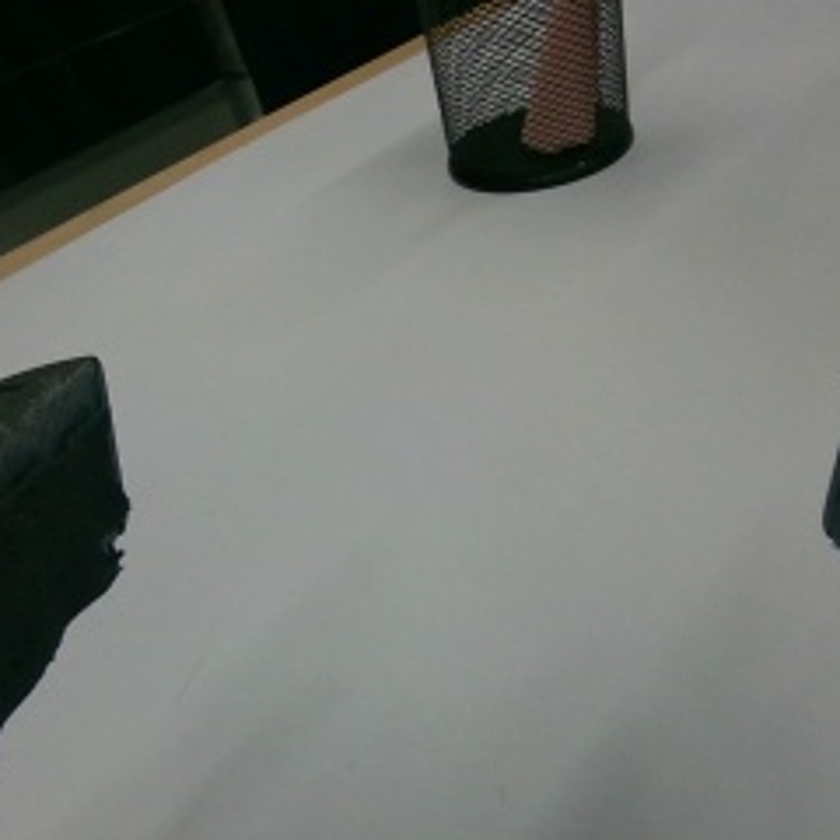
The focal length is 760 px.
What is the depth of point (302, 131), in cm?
46.1
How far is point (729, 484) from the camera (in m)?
0.17
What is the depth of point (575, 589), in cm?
16.1
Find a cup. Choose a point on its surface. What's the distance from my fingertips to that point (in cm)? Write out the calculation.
Where the fingertips would meet: pixel (488, 464), depth ≈ 11.2 cm
Cup: pixel (533, 89), depth ≈ 29.6 cm
Ahead = object depth - fingertip depth = 29.6 - 11.2 = 18.4 cm
Right of the fingertips ≈ 3.5 cm
Down from the fingertips ≈ -13.6 cm
Total distance = √(ahead² + right² + down²) = √(18.4² + 3.5² + (-13.6)²) = 23.1 cm
